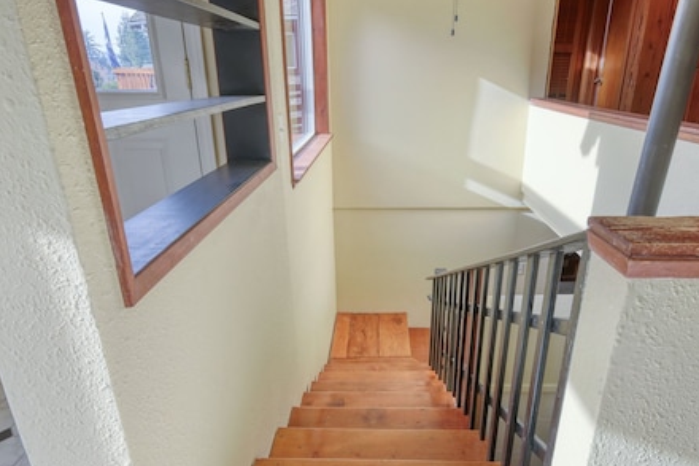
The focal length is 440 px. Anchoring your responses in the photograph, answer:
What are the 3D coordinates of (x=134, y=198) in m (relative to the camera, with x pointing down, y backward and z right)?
(-0.18, -2.32, -1.09)

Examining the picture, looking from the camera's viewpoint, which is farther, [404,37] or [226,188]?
[404,37]

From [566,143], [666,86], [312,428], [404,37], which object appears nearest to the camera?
[666,86]

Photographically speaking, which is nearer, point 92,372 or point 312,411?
point 92,372

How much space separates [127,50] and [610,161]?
260 cm

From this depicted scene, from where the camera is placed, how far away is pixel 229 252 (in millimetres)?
1437

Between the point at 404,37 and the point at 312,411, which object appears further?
the point at 404,37

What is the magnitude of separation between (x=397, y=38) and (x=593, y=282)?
3.73 metres

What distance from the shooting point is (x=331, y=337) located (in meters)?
4.53

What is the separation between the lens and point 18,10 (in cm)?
62

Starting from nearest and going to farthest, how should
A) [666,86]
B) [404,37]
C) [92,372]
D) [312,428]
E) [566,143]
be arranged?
[92,372]
[666,86]
[312,428]
[566,143]
[404,37]

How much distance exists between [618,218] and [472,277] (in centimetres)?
159

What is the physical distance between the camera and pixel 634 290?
663mm

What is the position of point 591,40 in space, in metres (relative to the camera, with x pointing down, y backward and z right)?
(-2.30, -5.03, 2.91)

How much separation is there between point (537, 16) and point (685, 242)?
3955 millimetres

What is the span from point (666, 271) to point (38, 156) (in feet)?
3.15

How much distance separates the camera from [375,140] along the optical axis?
4.34 metres

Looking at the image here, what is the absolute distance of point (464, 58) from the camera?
13.2ft

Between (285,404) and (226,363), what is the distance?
40.7 inches

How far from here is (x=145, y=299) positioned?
93 centimetres

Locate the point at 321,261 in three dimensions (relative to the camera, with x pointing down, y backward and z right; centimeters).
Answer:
(24, -378, -23)

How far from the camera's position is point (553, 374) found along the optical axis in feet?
12.6

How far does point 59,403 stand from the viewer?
33.3 inches
